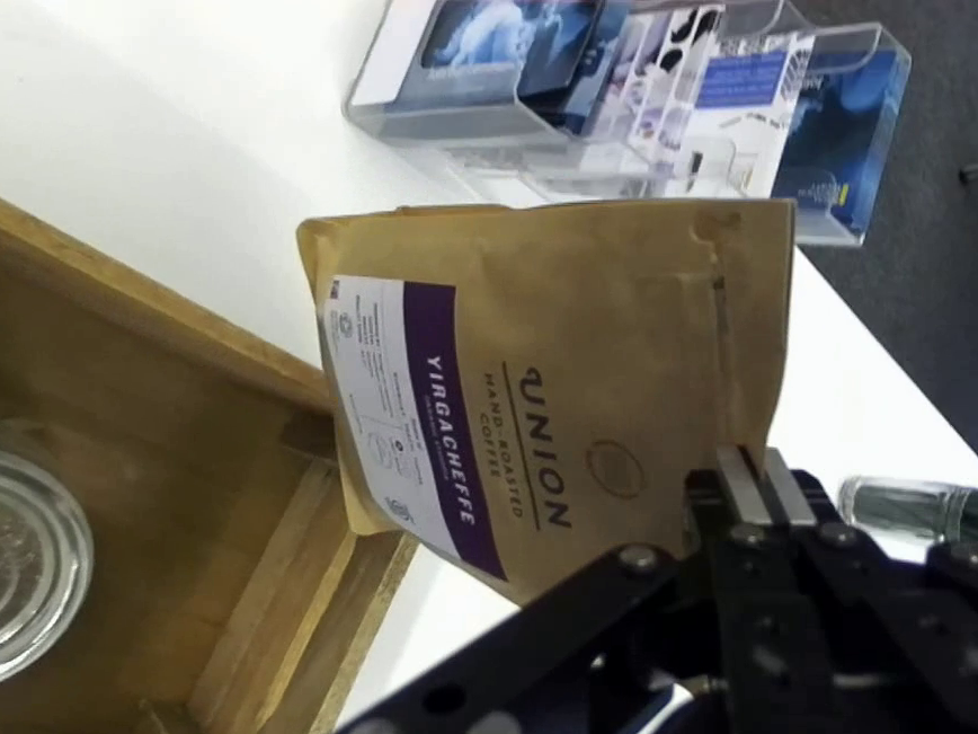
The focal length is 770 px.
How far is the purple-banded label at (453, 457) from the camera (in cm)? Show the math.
Actual size ≈ 8.8 cm
Edges: (423, 283), (473, 565)
Apparent size = sqrt((473 - 423)^2 + (565 - 283)^2) = 286 px
Distance from the camera = focal length * actual size / apparent size = 770 * 8.8 / 286 = 23.7 cm
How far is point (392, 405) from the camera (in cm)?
23.9
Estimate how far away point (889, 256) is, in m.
2.313
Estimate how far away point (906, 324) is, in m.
2.412
